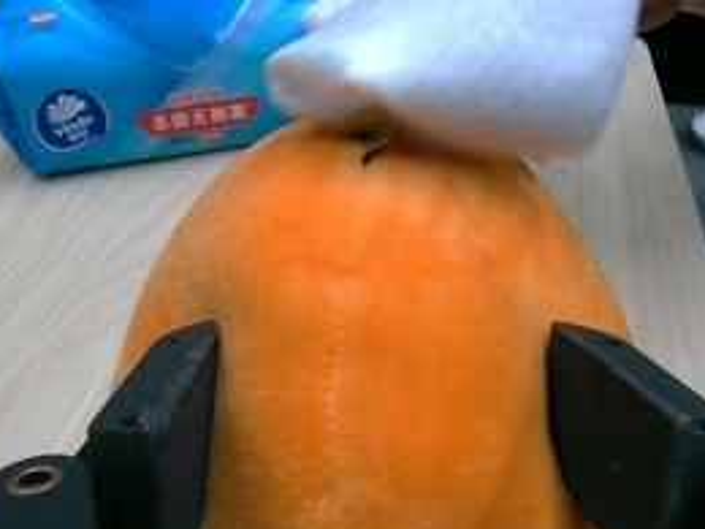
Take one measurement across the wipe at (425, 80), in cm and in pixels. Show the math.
True span ≈ 5.7 cm
Opposite edges: (269, 80), (622, 80)
Span in pixels = 622 - 269 = 353 px
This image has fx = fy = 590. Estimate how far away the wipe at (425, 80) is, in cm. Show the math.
Distance from the camera = focal length * true span / span in pixels = 590 * 5.7 / 353 = 9.5 cm
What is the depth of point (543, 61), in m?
0.09
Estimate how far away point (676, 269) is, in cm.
23.8
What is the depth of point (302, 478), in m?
0.08
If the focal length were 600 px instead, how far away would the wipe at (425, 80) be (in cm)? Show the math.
Distance from the camera = focal length * true span / span in pixels = 600 * 5.7 / 353 = 9.7 cm
